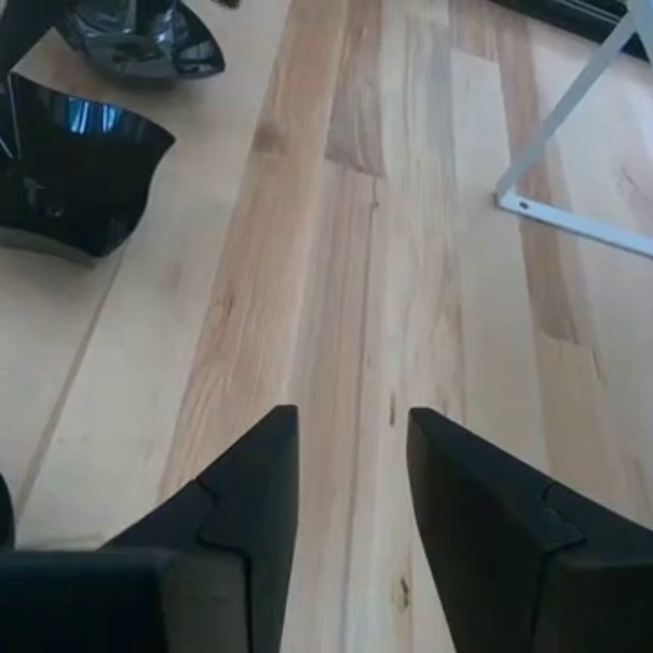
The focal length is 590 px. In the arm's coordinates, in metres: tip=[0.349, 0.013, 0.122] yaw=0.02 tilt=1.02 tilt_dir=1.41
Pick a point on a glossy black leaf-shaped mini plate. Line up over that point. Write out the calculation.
Glossy black leaf-shaped mini plate: at (37, 169)
Going straight down, the gripper lands at: (225, 587)
Gap right in the image ≈ -0.107 m
Gap up in the image ≈ 0.171 m
Image right, in the arm's axes = (cos(yaw), sin(yaw)) = (cos(0.02), sin(0.02)) = (1.000, 0.020)
Image up, in the arm's axes = (-sin(yaw), cos(yaw)) = (-0.020, 1.000)
Move = gap right × image right + gap up × image up = -0.107 × (1.000, 0.020) + 0.171 × (-0.020, 1.000) = (-0.110, 0.169) m
Target = tip + move = (0.349, 0.013) + (-0.110, 0.169) = (0.239, 0.182) m
Distance to move = √((-0.110)² + 0.169²) = 0.202 m
Lined up before the move (within 0.02 m)? 0.202 ≥ 0.02, so no
